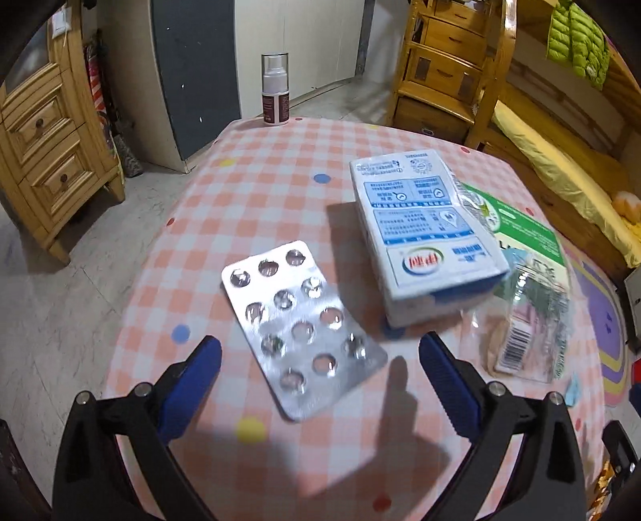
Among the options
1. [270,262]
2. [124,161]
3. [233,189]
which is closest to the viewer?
[270,262]

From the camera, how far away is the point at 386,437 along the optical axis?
0.326 ft

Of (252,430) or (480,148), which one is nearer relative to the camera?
(252,430)

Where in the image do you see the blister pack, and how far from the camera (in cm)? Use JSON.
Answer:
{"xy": [301, 327], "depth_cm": 13.0}

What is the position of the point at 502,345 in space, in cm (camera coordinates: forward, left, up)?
(11.5, -11.1, -4.5)

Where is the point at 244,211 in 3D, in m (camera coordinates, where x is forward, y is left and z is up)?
(0.177, 0.057, 0.045)

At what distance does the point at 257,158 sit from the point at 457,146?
27.9 cm

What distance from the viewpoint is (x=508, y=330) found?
11.5 centimetres

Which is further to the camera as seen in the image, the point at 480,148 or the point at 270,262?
the point at 480,148

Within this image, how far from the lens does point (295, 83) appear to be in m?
1.179

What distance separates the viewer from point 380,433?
10.1 centimetres

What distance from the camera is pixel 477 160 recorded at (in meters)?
0.270

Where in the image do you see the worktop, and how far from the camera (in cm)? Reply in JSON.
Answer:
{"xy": [261, 192], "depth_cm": 18.9}

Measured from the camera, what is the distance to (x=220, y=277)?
0.145 metres

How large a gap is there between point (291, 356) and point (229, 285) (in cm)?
5.4

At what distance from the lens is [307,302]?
0.137 m

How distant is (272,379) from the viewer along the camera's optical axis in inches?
4.40

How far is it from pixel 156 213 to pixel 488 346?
0.987 metres

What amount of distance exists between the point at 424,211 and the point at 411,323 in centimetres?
6.3
